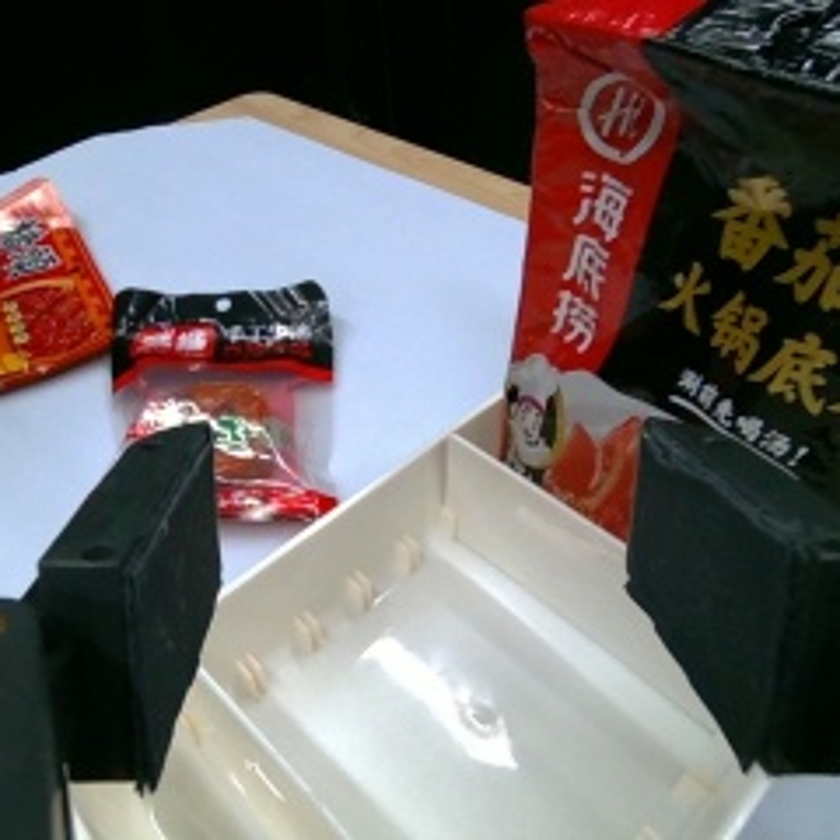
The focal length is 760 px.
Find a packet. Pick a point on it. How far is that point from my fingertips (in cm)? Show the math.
Where the fingertips would meet: pixel (419, 464), depth ≈ 11.2 cm
Packet: pixel (218, 351), depth ≈ 39.2 cm
Forward = object depth − fingertip depth = 39.2 − 11.2 = 28.0 cm
Right of the fingertips ≈ -8.1 cm
Down from the fingertips ≈ -4.2 cm
Distance = √(forward² + right² + down²) = √(28.0² + (-8.1)² + (-4.2)²) = 29.4 cm
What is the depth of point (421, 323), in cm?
42.4
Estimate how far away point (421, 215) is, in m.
0.509
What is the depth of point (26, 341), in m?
0.410
